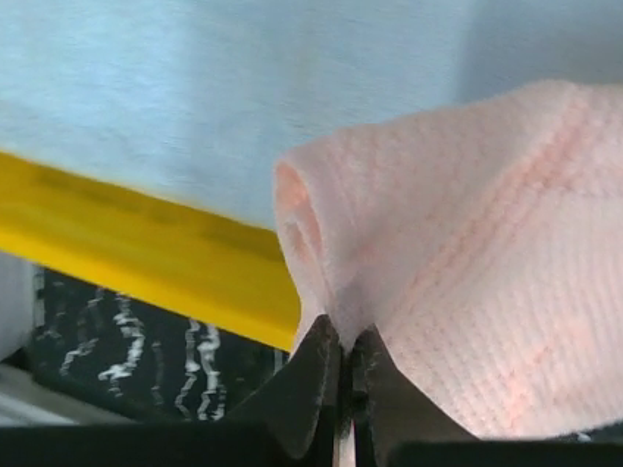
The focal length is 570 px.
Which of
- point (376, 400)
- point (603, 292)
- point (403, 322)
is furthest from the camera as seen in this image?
point (603, 292)

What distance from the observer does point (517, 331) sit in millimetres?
166

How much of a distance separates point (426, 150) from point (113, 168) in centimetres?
19.6

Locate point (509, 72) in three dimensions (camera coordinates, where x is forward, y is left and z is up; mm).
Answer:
(230, -81, 66)

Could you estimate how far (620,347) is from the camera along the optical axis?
183 millimetres

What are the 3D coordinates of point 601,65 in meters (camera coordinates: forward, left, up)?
(0.219, -0.114, 0.066)

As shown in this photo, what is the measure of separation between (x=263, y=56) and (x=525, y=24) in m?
0.112

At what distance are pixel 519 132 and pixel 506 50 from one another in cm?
8.3

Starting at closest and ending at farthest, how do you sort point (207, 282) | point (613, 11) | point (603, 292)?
1. point (603, 292)
2. point (613, 11)
3. point (207, 282)

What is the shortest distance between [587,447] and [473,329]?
0.132 meters

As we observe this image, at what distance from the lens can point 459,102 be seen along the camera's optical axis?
0.787 feet

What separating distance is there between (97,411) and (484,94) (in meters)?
0.333

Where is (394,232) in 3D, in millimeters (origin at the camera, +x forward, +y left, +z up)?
(152, -22, 0)

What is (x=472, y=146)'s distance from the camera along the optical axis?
158mm

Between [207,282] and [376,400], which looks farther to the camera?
[207,282]

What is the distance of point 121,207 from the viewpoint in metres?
0.333

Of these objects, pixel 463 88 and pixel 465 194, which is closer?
pixel 465 194

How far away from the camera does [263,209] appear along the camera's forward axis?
28.5 cm

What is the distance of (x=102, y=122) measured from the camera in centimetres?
29.5

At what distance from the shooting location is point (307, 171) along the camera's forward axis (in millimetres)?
147

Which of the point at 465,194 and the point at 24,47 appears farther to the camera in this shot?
the point at 24,47

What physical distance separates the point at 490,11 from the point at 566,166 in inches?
3.59

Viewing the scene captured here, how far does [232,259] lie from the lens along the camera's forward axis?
0.308 meters
